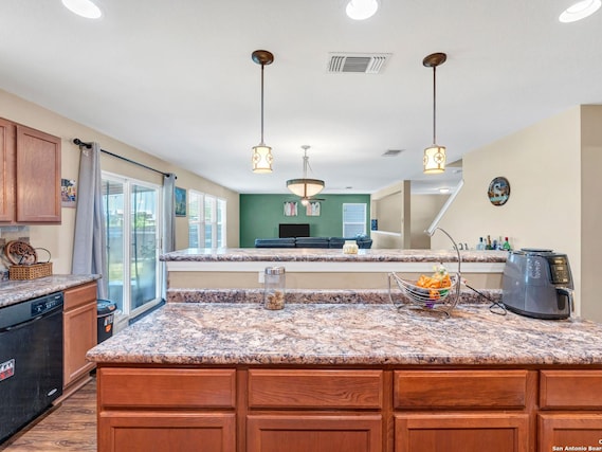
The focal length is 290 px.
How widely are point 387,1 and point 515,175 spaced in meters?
2.66

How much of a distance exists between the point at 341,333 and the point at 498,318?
864 millimetres

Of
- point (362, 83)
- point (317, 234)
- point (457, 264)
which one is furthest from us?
point (317, 234)

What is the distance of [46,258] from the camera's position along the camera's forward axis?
271 cm

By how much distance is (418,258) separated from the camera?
69.3 inches

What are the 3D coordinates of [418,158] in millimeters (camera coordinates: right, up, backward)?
(1837, 1058, -4586)

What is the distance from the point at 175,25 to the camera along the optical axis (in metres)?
1.56

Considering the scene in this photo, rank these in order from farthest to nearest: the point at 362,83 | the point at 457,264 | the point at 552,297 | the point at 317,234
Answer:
the point at 317,234 > the point at 362,83 > the point at 457,264 > the point at 552,297

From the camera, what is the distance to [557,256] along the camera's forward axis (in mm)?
1483

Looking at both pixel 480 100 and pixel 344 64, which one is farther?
pixel 480 100

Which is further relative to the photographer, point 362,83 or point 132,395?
point 362,83

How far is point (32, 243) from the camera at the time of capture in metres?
2.59

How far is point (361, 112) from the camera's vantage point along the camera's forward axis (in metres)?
2.74

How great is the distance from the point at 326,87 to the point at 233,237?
7.59 metres

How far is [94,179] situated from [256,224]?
6982 mm

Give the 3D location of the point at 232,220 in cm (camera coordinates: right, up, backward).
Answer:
(-214, 16, -921)

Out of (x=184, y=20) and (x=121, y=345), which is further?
(x=184, y=20)

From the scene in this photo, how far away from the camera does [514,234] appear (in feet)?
10.4

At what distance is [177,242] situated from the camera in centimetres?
549

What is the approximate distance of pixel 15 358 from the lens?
1.86 metres

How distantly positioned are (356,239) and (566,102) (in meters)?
4.75

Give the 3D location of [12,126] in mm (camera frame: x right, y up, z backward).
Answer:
(-2068, 712, -2140)

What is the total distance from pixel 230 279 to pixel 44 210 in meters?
1.84
